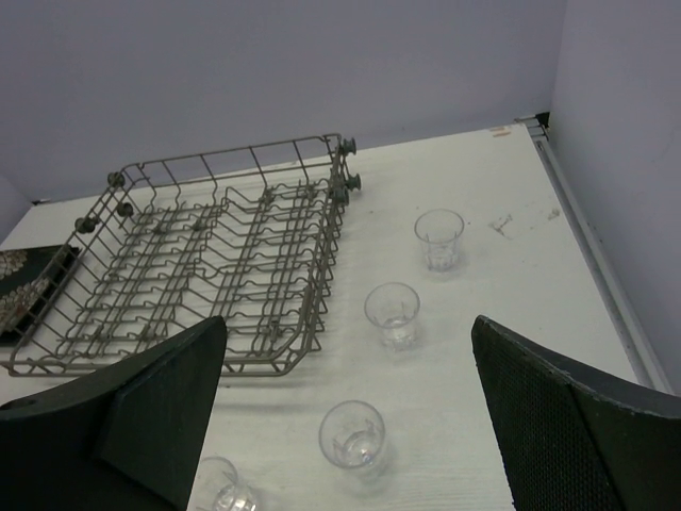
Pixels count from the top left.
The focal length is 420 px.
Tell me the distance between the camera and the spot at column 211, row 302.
25.1 inches.
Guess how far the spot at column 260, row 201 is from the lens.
30.7 inches.
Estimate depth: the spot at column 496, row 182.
26.8 inches.
